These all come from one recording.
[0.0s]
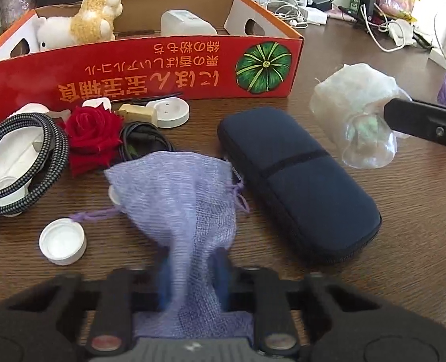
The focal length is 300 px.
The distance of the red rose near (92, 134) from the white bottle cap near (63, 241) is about 7.9 cm.
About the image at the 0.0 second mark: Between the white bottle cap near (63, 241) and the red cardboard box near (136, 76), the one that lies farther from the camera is the red cardboard box.
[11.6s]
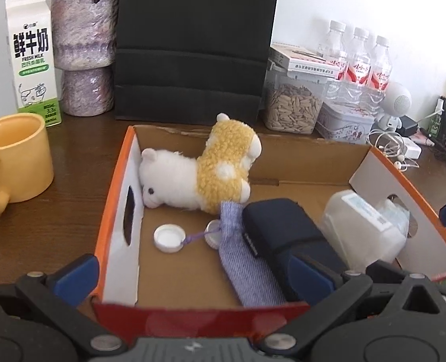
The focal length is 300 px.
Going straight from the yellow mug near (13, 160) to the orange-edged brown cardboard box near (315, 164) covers 37.2 cm.
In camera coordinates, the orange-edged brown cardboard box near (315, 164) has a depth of 39.1 cm.
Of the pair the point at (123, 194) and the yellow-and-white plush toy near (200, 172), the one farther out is the yellow-and-white plush toy near (200, 172).
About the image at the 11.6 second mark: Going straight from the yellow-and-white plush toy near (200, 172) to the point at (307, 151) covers 15.7 cm.
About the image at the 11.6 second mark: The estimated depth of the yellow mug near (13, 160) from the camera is 26.0 cm.
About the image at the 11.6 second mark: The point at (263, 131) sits 53.8 cm from the camera.
